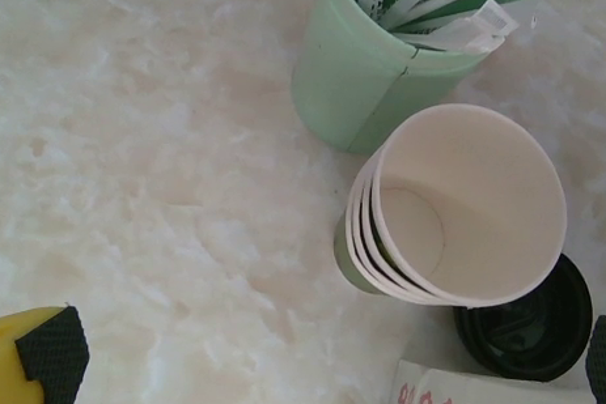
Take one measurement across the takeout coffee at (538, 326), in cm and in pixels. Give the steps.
True span ≈ 8.8 cm
Edges: (474, 358), (590, 301)
Span in pixels = sqrt((590 - 474)^2 + (358 - 301)^2) = 129 px
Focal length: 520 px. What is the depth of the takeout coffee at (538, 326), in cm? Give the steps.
Depth = focal length * true span / span in pixels = 520 * 8.8 / 129 = 35.5 cm
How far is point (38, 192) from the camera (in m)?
0.34
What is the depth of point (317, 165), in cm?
37.7
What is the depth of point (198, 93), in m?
0.38
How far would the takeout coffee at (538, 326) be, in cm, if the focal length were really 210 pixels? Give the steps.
Depth = focal length * true span / span in pixels = 210 * 8.8 / 129 = 14.3 cm
